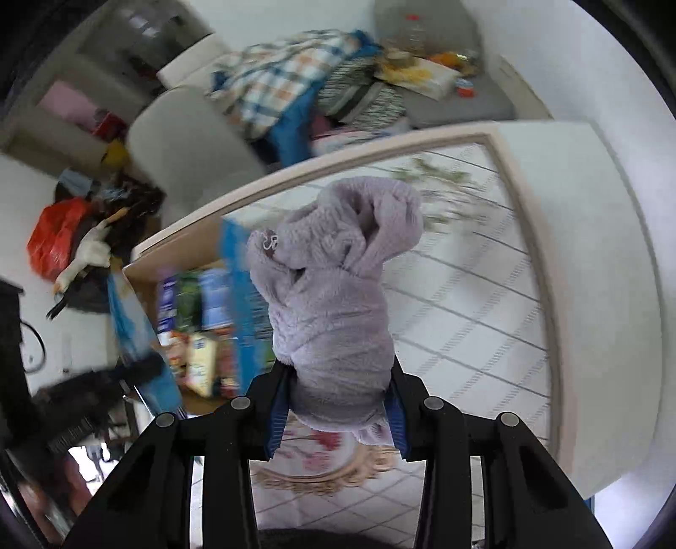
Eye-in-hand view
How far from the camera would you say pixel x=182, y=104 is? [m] 0.542 m
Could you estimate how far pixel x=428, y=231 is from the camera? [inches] 13.0 in
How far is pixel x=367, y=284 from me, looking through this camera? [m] 0.087 m
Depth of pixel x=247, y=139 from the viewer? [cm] 78.5 cm
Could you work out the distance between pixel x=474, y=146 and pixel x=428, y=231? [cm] 17.6 cm
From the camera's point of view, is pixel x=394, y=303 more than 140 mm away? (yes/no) yes
